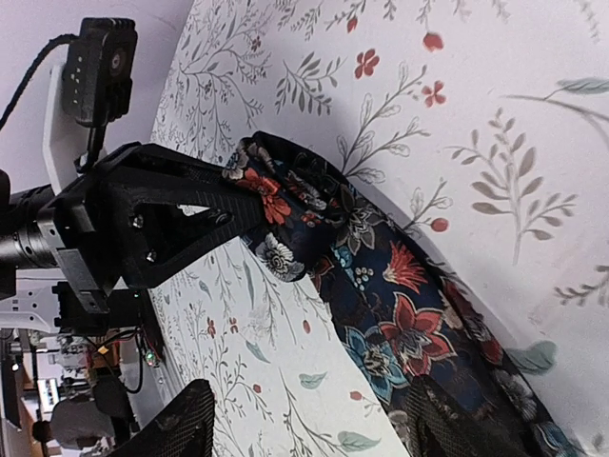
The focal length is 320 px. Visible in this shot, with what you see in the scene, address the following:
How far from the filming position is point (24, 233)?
14.4 cm

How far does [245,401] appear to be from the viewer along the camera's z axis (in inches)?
9.30

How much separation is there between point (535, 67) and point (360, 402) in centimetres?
17.1

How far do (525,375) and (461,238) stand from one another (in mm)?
59

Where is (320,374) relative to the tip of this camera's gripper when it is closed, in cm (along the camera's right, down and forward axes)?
(0.7, 3.3, 7.9)

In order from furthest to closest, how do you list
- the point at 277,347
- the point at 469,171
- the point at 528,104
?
the point at 277,347, the point at 469,171, the point at 528,104

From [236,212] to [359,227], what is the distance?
0.197 feet

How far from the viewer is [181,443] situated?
0.214ft

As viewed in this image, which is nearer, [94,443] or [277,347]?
[277,347]

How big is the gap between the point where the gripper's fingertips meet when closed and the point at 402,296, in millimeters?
52

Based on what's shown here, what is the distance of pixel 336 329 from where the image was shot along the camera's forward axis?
5.96 inches

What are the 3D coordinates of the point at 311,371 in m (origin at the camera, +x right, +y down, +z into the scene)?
(0.003, 0.086, 0.179)

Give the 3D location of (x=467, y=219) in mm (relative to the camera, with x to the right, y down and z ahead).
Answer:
(62, -3, 114)

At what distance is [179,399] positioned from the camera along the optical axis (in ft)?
0.249

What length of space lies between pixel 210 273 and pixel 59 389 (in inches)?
140.71

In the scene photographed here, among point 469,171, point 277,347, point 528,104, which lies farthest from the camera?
point 277,347

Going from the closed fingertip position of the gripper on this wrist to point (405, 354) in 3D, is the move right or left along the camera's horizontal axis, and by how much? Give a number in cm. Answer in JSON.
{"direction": "right", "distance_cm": 3.8}

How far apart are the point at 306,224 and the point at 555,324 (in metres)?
0.108

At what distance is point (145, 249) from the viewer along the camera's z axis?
153mm

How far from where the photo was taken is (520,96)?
0.096 meters

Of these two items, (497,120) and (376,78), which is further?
(376,78)

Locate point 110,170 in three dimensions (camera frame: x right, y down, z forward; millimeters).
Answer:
(-97, -27, 140)

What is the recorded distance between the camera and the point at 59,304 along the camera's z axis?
0.354 m

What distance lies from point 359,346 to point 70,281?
14.4 centimetres

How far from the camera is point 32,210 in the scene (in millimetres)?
146

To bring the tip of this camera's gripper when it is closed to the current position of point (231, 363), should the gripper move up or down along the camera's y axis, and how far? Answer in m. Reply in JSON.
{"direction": "down", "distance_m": 0.063}

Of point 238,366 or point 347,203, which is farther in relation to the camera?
point 238,366
